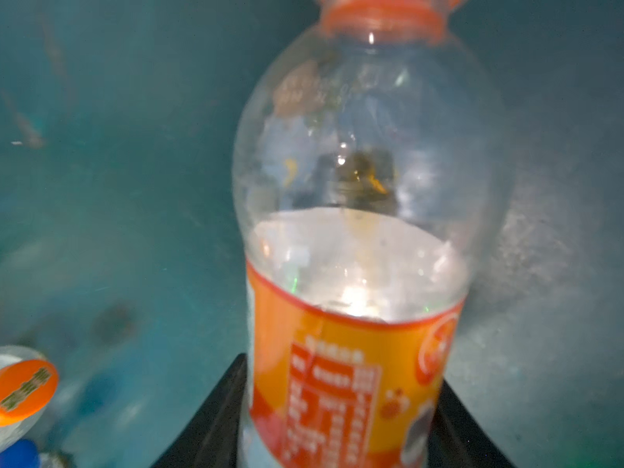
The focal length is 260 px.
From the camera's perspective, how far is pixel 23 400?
0.532 feet

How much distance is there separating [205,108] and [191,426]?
0.350 feet

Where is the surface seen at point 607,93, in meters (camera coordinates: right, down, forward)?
(0.088, -0.039, 0.072)

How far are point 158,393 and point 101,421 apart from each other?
0.244 ft

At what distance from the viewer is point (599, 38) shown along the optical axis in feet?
0.225

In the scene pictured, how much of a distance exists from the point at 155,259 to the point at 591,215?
0.622 feet

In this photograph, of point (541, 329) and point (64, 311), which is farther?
point (64, 311)

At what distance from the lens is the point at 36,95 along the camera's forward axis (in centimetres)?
13.9

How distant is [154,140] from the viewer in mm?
125

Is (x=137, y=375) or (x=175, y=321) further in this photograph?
(x=137, y=375)

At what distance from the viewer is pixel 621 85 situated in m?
0.070

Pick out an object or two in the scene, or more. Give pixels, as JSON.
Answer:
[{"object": "orange-labelled bottle", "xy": [347, 243]}]

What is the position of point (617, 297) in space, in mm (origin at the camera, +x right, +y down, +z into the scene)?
(104, 20, 87)

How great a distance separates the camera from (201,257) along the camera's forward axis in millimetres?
138

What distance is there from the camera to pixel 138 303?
0.533 ft

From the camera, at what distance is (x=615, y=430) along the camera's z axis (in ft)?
0.327

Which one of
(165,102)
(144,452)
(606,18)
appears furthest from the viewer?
(144,452)
